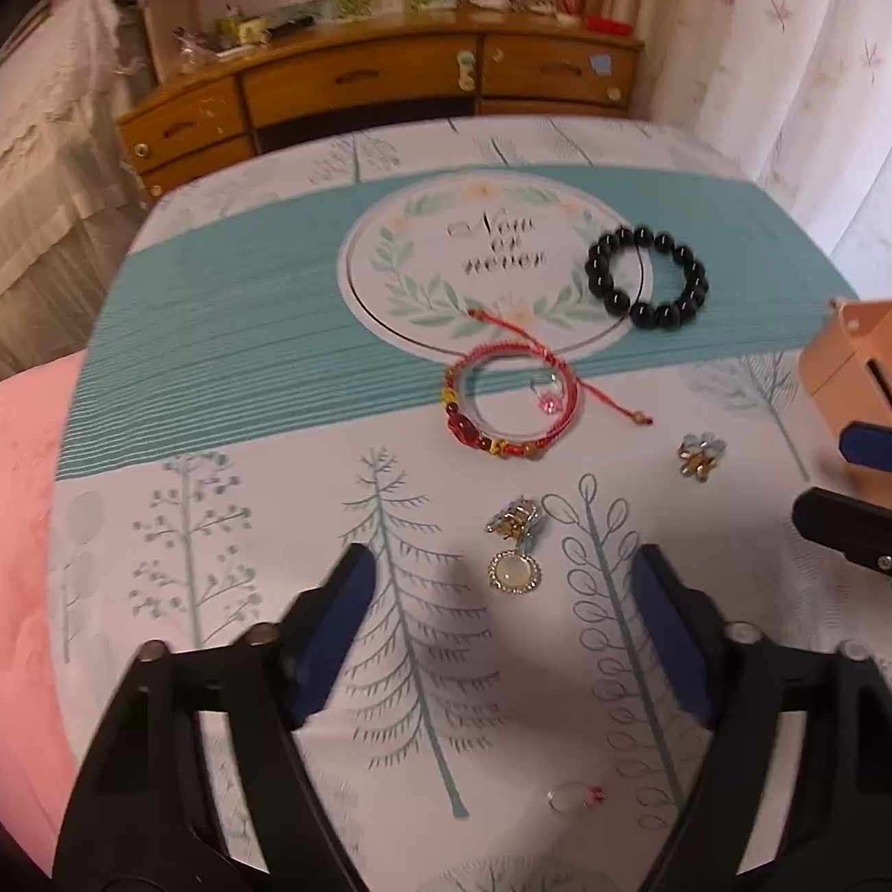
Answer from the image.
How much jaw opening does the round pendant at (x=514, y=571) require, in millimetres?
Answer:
21 mm wide.
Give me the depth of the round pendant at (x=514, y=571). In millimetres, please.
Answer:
Somewhere near 162 mm.
